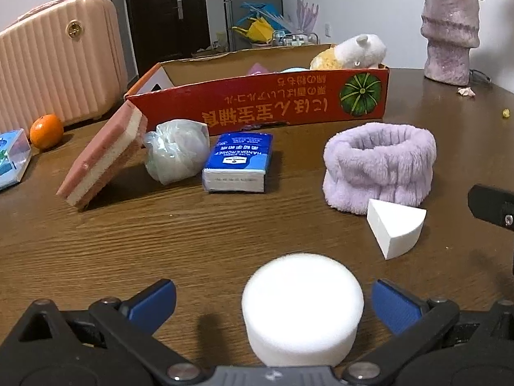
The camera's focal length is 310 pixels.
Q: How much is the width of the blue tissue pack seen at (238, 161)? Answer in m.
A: roughly 0.053 m
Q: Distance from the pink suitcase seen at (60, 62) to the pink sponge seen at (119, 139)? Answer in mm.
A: roughly 341 mm
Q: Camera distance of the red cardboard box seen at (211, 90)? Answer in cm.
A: roughly 33.0 cm
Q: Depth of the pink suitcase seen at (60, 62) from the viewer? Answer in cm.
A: roughly 39.2 cm
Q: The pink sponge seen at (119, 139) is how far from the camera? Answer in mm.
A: roughly 235 mm
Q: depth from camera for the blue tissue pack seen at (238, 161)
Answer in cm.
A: roughly 25.8 cm
